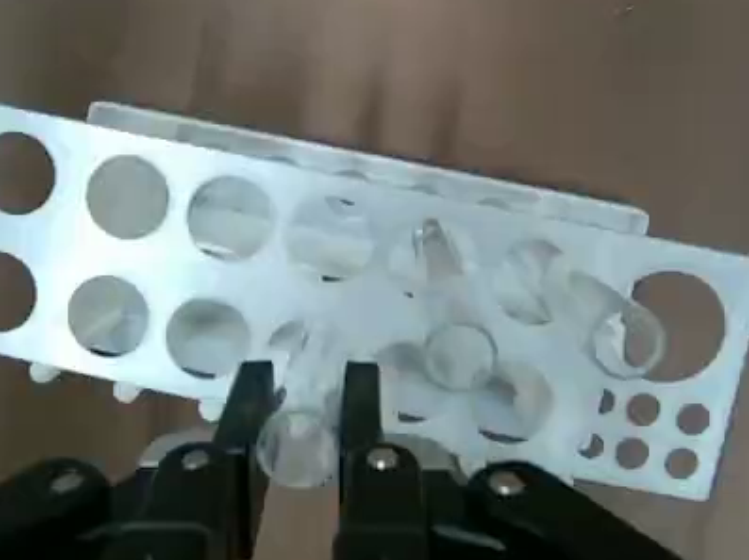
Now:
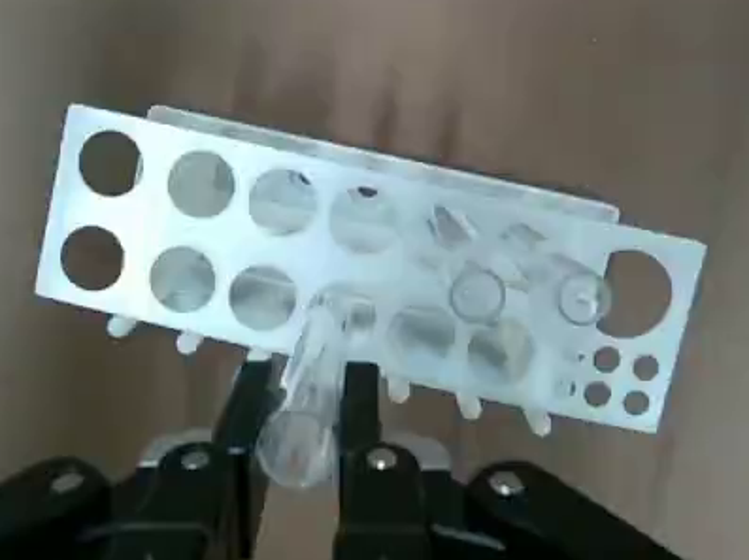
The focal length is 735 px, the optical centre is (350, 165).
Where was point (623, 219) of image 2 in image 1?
[656, 228]
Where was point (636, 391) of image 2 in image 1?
[681, 448]
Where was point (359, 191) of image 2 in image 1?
[331, 201]
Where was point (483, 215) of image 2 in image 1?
[485, 229]
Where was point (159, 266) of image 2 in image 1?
[79, 301]
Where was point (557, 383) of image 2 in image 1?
[581, 440]
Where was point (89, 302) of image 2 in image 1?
out of view
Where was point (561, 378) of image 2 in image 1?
[586, 433]
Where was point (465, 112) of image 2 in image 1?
[463, 102]
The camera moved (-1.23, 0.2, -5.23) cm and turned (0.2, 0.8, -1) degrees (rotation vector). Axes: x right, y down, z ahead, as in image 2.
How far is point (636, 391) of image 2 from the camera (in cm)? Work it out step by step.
Match in image 1: (681, 448)
Lens distortion: small
Without the rotation = (681, 448) rotated by (-0.2, -0.8, 1) degrees = (664, 455)
Disparity in y = 455 − 391 = 64 px
Pixels from centre = 455 − 165 = 290 px
Depth = (focal length × move down − pixels from centre × move ahead) ÷ disparity = (735 × 0.2 − 290 × (-5.23)) ÷ 64 = (147 − (-1516.7)) ÷ 64 = 1663.7 ÷ 64 = 26.0 cm
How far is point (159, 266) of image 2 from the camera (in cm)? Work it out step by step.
Match in image 1: (79, 301)
Lens distortion: small
Without the rotation = (79, 301) rotated by (-0.2, -0.8, 1) degrees = (65, 300)
Disparity in x = 65 − 159 = -94 px
Pixels from centre = 65 − 350 = -285 px
Depth = (focal length × move right − pixels from centre × move ahead) ÷ disparity = (735 × (-1.23) − (-285) × (-5.23)) ÷ (-94) = (-904.05 − 1490.55) ÷ (-94) = -2394.6 ÷ (-94) = 25.5 cm
